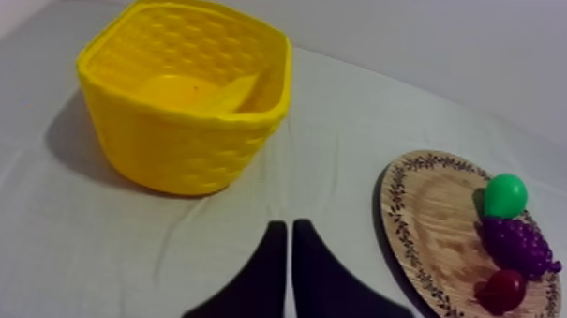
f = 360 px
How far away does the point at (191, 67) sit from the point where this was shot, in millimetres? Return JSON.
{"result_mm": 473}
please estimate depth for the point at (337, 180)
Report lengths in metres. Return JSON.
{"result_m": 0.444}
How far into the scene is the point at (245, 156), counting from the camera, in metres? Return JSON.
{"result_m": 0.324}
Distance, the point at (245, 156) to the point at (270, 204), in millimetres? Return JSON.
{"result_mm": 81}
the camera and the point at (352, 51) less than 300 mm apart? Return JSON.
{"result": false}
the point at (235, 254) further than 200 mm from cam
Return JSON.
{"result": true}
